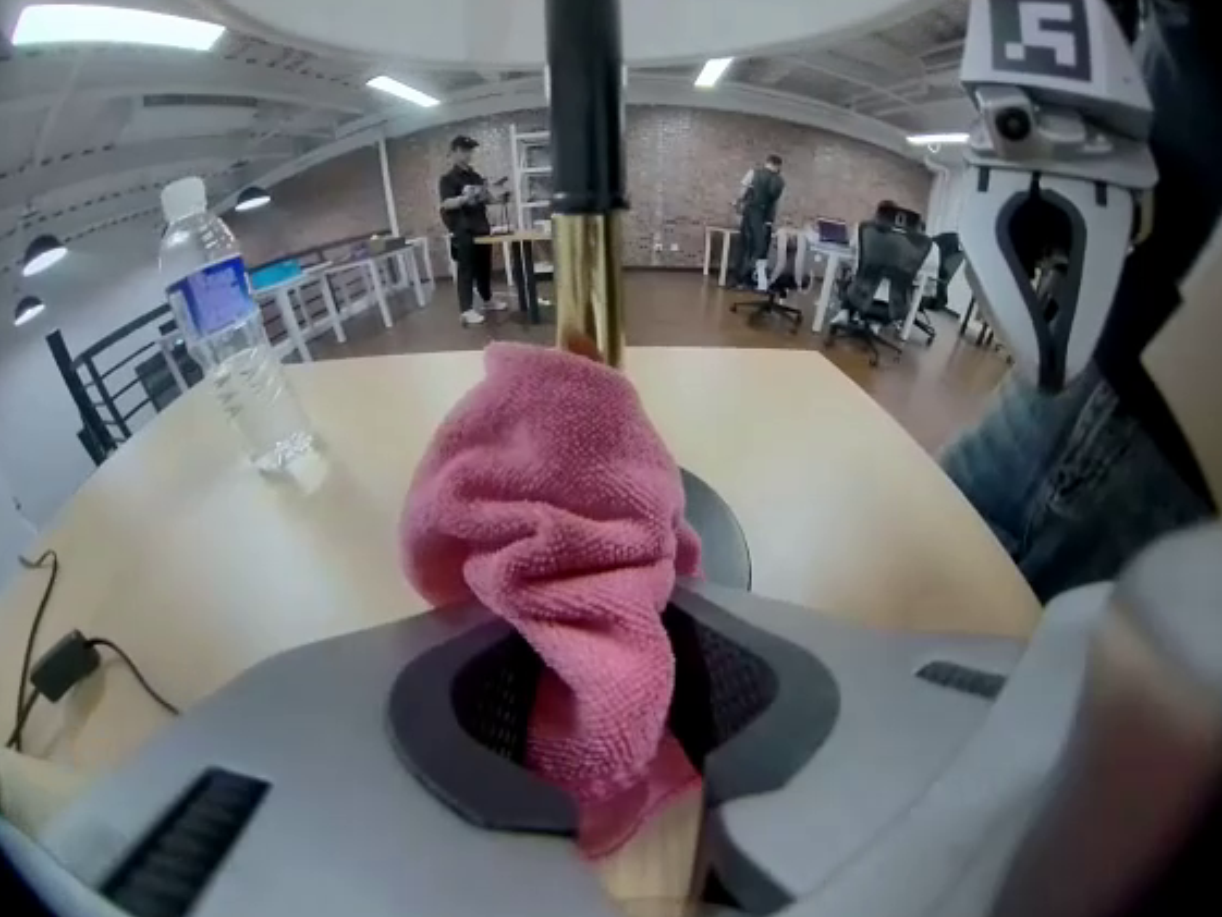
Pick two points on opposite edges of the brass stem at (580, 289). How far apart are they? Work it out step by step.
Actual size ≈ 1.4 cm
Endpoints: (556, 289), (619, 289)
Size in the image = 619 - 556 = 63 px
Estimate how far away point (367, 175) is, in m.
3.416
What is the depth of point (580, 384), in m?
0.087
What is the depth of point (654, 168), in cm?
367.8
